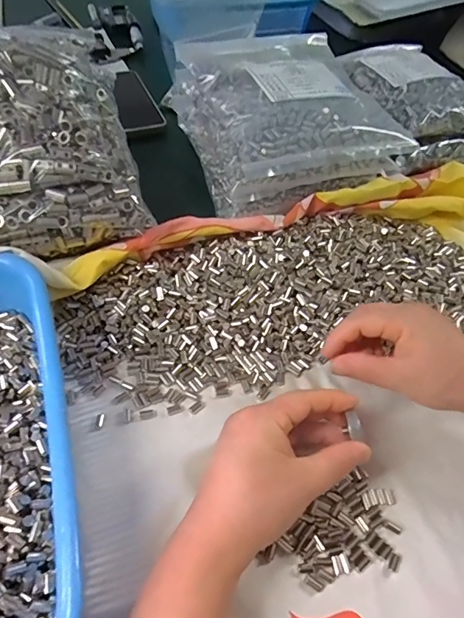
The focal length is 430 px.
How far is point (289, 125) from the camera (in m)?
0.431
